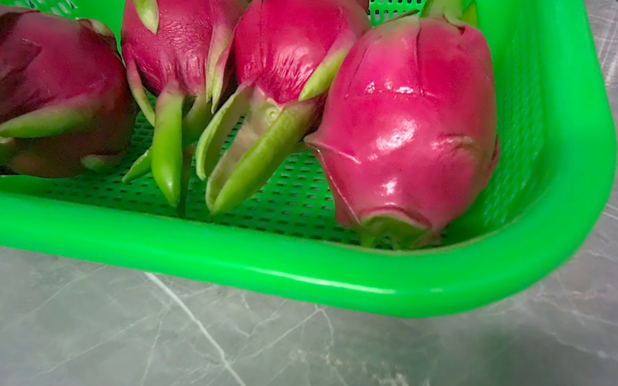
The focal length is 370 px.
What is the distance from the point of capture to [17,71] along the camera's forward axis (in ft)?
0.69

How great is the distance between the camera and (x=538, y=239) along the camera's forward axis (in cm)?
8.7

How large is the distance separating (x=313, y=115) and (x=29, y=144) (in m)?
0.14

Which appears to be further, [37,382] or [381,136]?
[37,382]

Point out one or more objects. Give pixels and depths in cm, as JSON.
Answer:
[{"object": "green basket", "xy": [349, 287], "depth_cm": 9.5}, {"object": "grey marble tabletop", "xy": [6, 341], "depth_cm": 22.6}]

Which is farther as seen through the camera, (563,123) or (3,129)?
(3,129)

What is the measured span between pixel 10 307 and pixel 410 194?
0.773 feet

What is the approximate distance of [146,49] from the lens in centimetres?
25.1

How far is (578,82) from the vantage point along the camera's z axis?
116mm

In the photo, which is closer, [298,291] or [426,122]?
[298,291]

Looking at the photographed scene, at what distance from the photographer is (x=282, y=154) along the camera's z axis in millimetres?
186

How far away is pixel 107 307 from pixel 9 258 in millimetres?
87

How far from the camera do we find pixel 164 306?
21.8cm

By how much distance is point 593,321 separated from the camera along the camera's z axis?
0.15m

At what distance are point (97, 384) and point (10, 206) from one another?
0.10m

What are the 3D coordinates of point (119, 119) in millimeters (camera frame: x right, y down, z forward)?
(-112, -41, 252)

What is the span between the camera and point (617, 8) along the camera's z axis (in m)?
0.33

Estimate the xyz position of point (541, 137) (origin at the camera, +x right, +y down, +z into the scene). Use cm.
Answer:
(8.3, -1.8, 11.9)
